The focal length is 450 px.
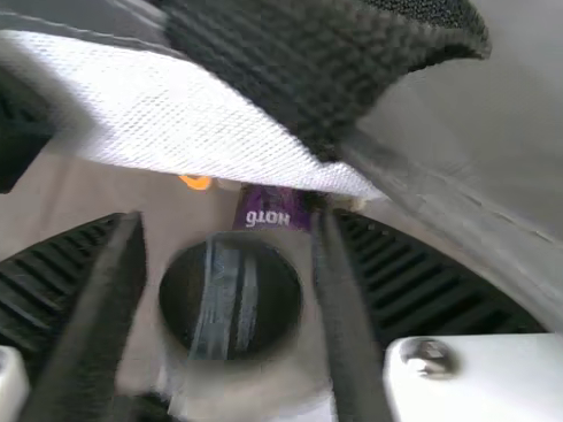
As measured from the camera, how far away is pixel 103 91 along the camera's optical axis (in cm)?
9.2

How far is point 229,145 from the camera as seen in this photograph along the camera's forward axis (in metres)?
0.103

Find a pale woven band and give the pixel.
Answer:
(157, 114)

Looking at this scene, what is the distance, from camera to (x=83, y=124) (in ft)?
0.327

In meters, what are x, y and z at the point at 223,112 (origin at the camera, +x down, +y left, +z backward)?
(-0.021, 0.013, -0.096)

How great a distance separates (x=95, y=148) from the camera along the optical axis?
105mm

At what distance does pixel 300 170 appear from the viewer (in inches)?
4.28

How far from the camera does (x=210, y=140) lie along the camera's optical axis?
0.103 meters

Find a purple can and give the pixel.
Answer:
(272, 208)

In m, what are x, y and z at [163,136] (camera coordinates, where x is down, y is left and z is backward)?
(-0.017, 0.027, -0.102)

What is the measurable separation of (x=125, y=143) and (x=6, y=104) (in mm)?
26

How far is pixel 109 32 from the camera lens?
3.31 inches

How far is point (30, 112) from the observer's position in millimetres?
89
